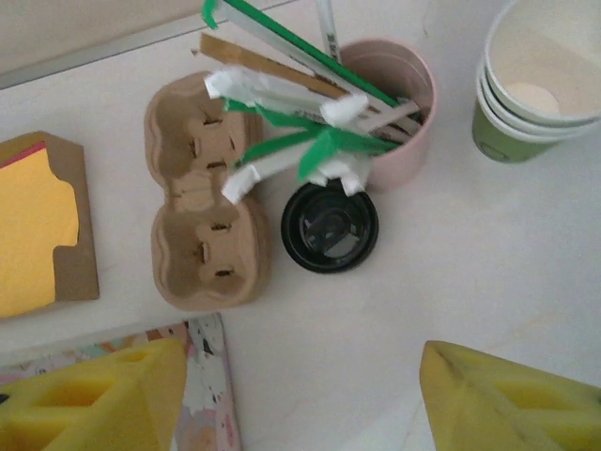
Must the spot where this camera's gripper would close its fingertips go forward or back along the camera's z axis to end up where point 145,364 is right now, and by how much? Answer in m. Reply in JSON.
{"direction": "back", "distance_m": 0.019}

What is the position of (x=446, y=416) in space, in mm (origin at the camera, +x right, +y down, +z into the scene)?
(32, 41, 79)

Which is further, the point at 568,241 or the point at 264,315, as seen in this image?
the point at 264,315

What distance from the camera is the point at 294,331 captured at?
0.38m

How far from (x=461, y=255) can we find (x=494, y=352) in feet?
0.29

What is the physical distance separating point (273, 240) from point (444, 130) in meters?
0.20

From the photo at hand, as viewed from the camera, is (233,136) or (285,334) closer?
(233,136)

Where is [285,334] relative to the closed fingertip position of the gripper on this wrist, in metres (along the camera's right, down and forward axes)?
(-0.015, 0.079, 0.286)

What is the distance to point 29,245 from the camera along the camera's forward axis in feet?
1.54

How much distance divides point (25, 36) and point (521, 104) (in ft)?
2.00

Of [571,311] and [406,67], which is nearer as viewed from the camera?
[406,67]

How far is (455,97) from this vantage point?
1.179 ft

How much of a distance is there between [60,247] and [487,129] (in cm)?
44.6

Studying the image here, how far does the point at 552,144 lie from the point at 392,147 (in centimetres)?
11.2

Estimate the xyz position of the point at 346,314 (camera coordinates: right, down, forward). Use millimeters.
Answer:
(47, 88, 365)

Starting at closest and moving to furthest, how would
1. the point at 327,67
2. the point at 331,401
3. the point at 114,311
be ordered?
the point at 327,67, the point at 331,401, the point at 114,311

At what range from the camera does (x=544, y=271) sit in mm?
320

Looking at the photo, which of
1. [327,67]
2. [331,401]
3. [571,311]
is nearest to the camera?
[327,67]

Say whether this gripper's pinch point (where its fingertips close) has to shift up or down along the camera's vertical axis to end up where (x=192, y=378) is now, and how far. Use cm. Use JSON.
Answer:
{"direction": "down", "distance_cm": 9.9}

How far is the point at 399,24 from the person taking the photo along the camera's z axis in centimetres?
38.4

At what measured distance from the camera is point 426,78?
0.26 metres

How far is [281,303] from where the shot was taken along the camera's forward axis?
0.39m

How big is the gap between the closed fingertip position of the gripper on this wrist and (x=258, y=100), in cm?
16.8

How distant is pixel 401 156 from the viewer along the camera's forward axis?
0.27 metres

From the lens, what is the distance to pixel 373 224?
1.063 ft

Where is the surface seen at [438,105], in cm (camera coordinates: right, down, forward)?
(13.8, -11.8, 36.3)

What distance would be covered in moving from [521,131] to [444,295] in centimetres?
16.3
